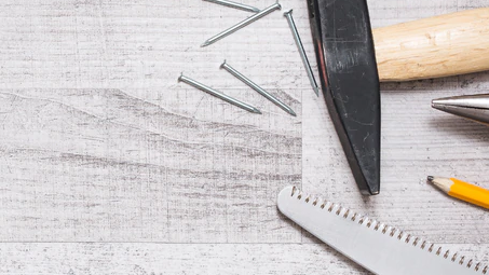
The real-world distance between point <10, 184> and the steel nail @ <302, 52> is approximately 13.9 centimetres.
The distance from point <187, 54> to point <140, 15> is 2.6 centimetres.
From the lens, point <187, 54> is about 41.7 centimetres away.
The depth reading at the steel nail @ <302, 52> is 41.5 centimetres.
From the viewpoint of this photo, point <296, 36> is 41.5 centimetres away.
